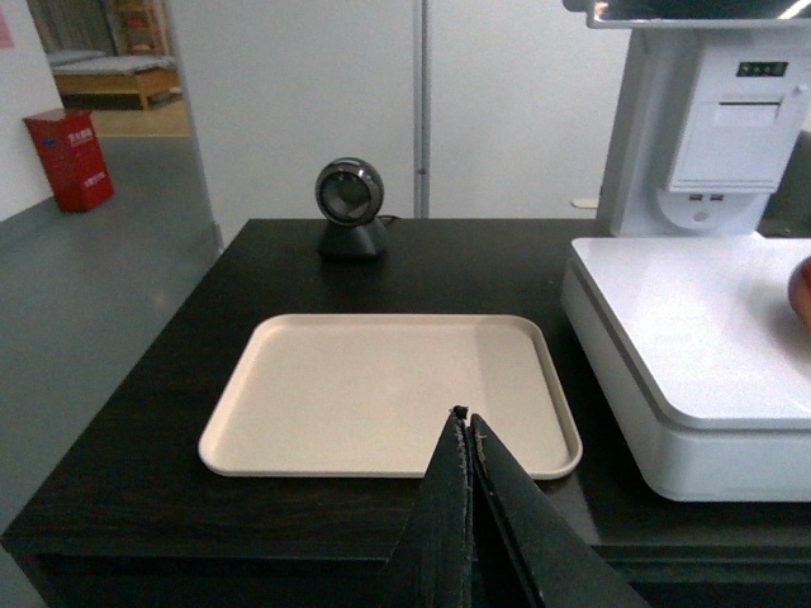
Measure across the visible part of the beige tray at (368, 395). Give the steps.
Physical size ≈ 30.2 cm
Edges: (224, 394), (564, 397)
Size in the image = sqrt((564 - 224)^2 + (397 - 394)^2) = 340 px
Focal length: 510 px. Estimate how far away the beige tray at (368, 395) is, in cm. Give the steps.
Depth = focal length * physical size / size in the image = 510 * 30.2 / 340 = 45.3 cm
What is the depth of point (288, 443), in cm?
41.7
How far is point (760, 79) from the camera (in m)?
0.51
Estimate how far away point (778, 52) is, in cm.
49.7
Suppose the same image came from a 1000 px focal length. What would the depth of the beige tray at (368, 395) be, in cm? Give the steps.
Depth = focal length * physical size / size in the image = 1000 * 30.2 / 340 = 88.8 cm
